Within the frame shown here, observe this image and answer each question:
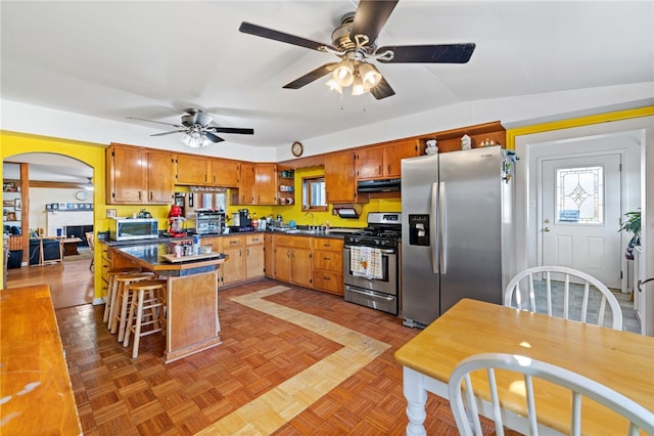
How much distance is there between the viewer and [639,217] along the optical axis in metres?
3.33

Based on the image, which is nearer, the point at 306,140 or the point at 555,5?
the point at 555,5

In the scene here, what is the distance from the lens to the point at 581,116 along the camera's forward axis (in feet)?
8.89

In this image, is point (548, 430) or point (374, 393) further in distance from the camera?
point (374, 393)

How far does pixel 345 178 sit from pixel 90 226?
37.3 ft

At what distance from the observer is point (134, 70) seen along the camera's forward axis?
7.88 feet

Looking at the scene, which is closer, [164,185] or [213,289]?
[213,289]

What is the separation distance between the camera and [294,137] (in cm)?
478

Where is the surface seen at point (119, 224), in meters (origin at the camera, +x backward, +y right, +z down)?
(-3.89, -2.85, 0.09)

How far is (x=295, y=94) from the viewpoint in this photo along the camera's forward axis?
2.97m

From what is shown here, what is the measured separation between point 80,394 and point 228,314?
1.60 m

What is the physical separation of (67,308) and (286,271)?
299 centimetres

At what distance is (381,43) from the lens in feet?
6.68

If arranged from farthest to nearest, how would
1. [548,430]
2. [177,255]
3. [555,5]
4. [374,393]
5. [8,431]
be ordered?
[177,255] > [374,393] > [555,5] > [548,430] > [8,431]

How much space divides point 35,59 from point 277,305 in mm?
3353

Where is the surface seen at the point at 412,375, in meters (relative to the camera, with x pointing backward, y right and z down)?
(-1.06, 0.32, 0.58)

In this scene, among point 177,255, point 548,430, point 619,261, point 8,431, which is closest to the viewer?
point 8,431

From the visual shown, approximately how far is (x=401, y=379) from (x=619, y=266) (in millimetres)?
4414

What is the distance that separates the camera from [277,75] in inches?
98.6

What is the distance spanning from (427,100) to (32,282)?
289 inches

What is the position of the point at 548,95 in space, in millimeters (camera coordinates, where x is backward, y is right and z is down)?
(-2709, 2107, -1163)

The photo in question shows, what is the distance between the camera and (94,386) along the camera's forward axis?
212cm

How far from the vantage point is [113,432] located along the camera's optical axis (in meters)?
1.70
